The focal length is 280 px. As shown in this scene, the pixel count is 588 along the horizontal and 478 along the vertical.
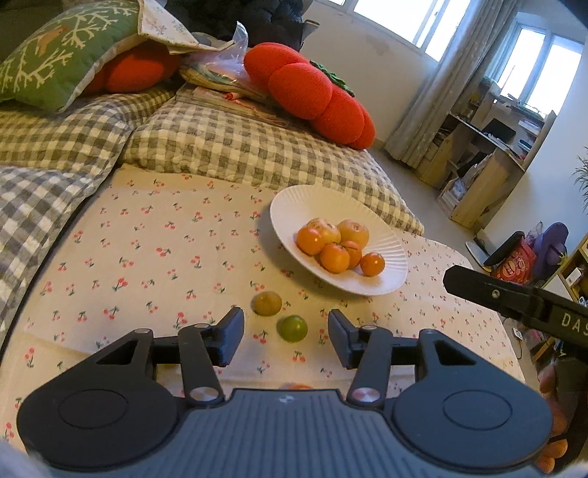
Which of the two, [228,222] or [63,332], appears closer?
[63,332]

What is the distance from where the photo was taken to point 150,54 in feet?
1.350

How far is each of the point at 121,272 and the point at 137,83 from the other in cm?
43.0

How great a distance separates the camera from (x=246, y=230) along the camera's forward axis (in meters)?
0.373

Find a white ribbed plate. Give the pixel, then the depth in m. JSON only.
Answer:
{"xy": [390, 285], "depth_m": 0.337}

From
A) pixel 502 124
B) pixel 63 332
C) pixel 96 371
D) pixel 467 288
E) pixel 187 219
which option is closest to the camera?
pixel 96 371

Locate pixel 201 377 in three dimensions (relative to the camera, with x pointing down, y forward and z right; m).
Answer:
(0.034, 0.066, -0.023)

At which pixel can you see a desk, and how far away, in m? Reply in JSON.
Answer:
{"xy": [485, 173], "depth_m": 1.535}

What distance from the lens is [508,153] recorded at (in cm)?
132.5

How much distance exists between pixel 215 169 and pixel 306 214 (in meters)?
0.163

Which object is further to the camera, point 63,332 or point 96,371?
point 63,332

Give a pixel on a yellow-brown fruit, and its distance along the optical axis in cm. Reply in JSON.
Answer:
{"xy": [266, 302], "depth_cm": 27.8}

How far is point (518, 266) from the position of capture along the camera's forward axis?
1.201 m

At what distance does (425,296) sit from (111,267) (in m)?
0.465

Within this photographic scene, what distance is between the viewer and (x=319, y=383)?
25.1cm

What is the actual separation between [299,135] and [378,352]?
51.2cm

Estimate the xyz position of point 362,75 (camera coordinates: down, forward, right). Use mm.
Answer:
(-1516, 1933, 668)

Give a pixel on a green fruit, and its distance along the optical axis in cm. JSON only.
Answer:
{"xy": [292, 328], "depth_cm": 26.7}

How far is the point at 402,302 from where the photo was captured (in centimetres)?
39.0

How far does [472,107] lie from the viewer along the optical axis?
1940 mm

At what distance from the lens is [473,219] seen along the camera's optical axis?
183.1cm
